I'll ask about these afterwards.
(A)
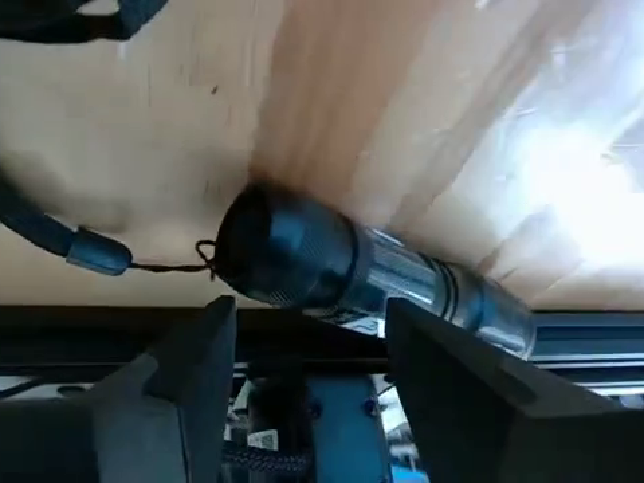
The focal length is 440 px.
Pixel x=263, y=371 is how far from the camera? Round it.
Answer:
About 6 inches.
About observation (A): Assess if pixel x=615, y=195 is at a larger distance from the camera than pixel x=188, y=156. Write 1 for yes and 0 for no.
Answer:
1
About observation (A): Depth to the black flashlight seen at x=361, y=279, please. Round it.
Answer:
About 4 inches.
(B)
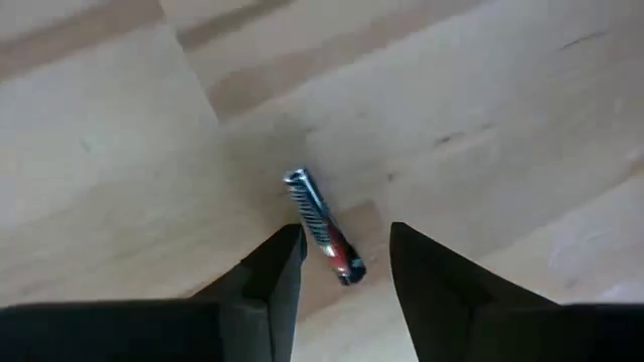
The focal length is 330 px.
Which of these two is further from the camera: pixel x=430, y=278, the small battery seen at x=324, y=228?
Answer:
The small battery seen at x=324, y=228.
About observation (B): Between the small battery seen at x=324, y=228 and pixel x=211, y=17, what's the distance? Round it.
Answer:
About 3 inches.
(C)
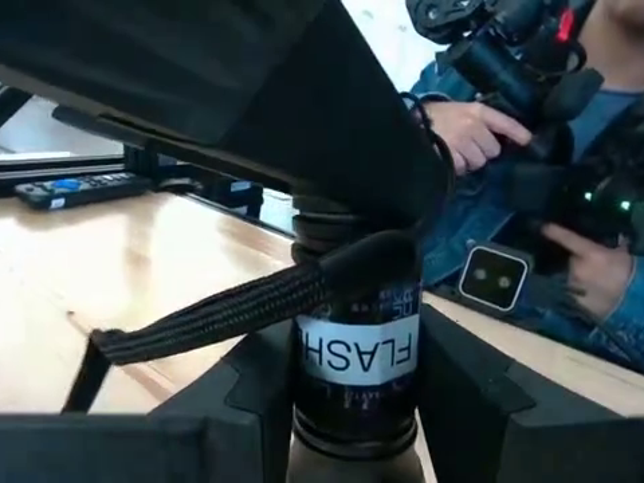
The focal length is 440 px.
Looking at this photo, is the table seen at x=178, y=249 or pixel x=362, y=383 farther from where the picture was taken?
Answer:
The table seen at x=178, y=249.
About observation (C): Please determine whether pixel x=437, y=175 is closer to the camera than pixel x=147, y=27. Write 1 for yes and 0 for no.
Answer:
0
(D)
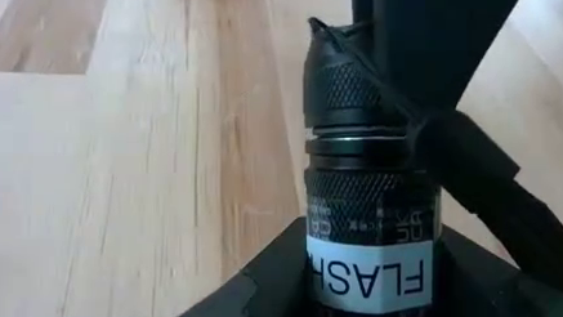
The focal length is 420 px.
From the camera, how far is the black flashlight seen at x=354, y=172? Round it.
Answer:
About 3 inches.
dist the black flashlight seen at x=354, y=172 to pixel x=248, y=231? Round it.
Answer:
About 4 inches.
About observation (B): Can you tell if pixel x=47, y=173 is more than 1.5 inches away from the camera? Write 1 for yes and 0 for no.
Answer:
1
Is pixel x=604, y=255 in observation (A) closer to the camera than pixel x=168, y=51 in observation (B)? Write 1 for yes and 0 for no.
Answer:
0
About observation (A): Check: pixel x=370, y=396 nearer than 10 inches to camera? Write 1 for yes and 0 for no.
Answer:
1
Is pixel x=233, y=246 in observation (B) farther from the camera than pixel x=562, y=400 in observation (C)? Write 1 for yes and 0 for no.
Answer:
1
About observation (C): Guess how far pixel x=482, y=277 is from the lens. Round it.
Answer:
About 14 inches.
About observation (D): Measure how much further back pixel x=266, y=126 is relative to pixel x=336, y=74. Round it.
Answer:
About 5 inches.
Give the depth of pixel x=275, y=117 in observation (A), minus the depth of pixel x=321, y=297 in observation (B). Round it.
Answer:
-1 inch.
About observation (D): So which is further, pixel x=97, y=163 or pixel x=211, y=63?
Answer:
Pixel x=211, y=63.
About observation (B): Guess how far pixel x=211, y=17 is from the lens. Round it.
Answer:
About 4 inches.
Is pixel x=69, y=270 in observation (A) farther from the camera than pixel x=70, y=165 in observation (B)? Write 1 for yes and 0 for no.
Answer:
1
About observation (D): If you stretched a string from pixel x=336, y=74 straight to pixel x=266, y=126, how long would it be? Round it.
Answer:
About 5 inches.
